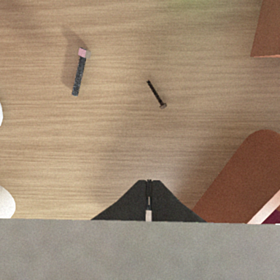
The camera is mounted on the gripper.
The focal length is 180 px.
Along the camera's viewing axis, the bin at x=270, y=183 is 10 centimetres out.
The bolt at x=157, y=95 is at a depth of 13 centimetres.
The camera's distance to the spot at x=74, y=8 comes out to 11 centimetres.
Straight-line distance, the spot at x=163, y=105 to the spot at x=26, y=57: 10 centimetres.
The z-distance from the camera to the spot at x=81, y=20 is 12 centimetres.
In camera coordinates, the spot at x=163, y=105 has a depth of 13 centimetres.
